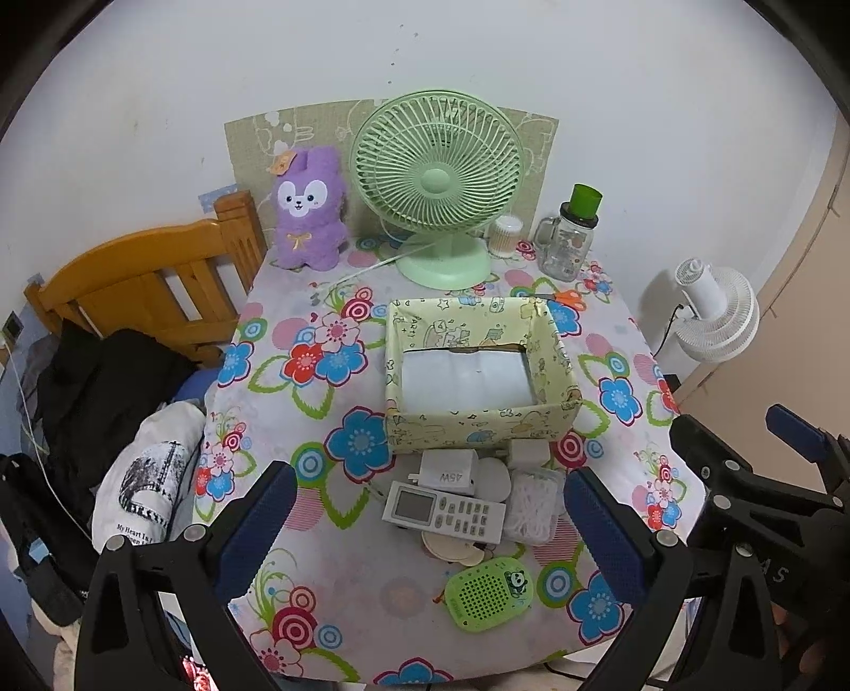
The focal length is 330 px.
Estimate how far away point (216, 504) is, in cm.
31.0
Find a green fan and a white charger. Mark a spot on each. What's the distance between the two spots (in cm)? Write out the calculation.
Green fan: pixel (435, 164), depth ≈ 31.9 cm
White charger: pixel (450, 471), depth ≈ 32.5 cm
Gap in the image plane ≈ 33.9 cm
Depth gap = 32.5 - 31.9 = 0.6 cm
Distance = √(gap in the image plane² + depth gap²) = √(33.9² + 0.6²) = 33.9 cm
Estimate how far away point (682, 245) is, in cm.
65.7
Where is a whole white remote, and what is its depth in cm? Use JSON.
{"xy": [470, 519], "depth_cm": 30.3}
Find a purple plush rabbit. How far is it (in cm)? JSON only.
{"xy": [308, 193], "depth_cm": 45.4}
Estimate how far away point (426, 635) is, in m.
0.253
